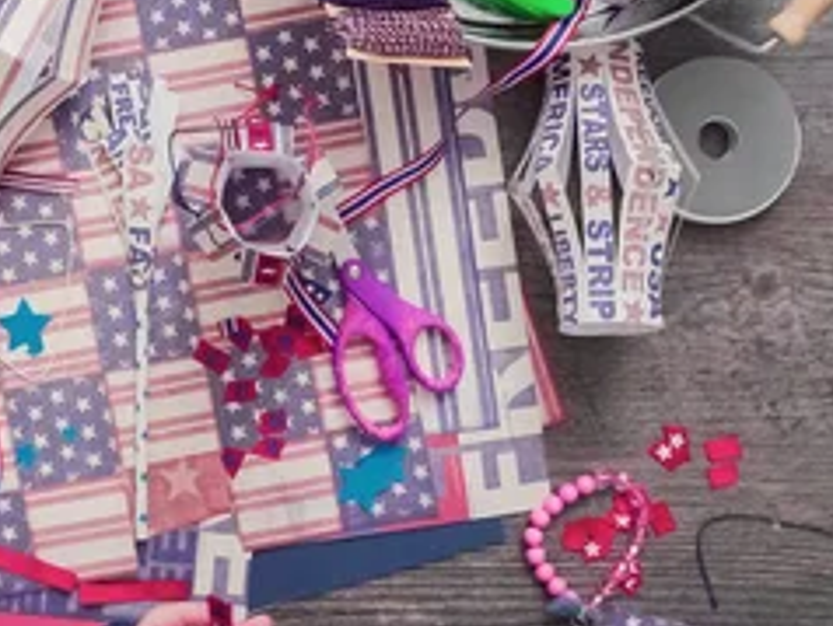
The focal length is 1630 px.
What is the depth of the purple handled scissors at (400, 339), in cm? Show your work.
Opposite edges: (372, 271), (372, 440)
Physical span parallel to the image plane ~ 11.7 cm
Apparent span = 440 - 271 = 169 px
Depth = focal length * physical span / apparent span = 1630 * 11.7 / 169 = 112.8 cm
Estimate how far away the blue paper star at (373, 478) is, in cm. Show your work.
Opposite edges: (342, 502), (404, 446)
Physical span parallel to the image plane ~ 5.8 cm
Apparent span = sqrt((404 - 342)**2 + (502 - 446)**2) = 84 px
Depth = focal length * physical span / apparent span = 1630 * 5.8 / 84 = 112.5 cm
